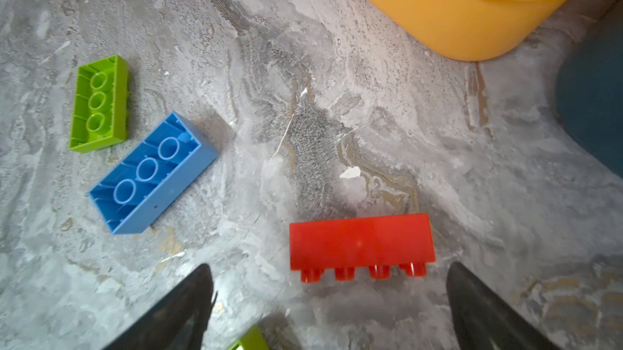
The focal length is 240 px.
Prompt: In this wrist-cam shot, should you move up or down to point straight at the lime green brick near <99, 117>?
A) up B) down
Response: A)

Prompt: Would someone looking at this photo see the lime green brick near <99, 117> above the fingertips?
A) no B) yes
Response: B)

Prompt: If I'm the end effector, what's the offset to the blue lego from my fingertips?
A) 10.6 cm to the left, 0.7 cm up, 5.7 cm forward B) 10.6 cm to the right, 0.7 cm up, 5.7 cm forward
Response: A)

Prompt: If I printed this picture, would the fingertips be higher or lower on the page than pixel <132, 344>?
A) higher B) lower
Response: A)

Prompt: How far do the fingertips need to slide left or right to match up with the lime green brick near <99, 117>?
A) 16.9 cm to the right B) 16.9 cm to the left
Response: B)

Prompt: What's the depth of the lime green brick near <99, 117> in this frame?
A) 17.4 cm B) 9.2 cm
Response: A)

